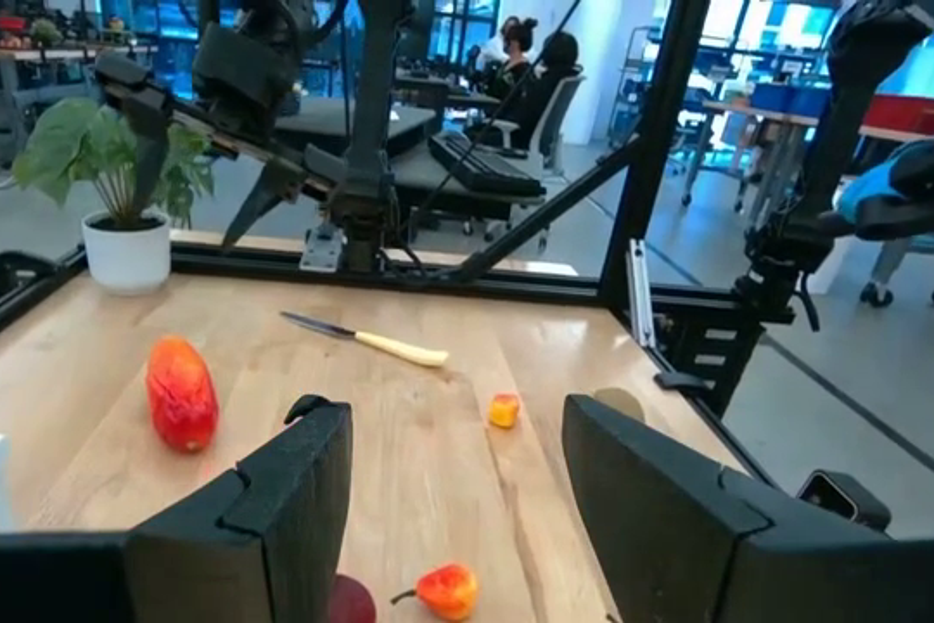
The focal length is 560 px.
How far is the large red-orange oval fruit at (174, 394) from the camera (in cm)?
40.5
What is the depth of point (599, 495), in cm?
9.0
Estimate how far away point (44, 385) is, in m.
0.496
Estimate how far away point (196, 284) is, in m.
0.725
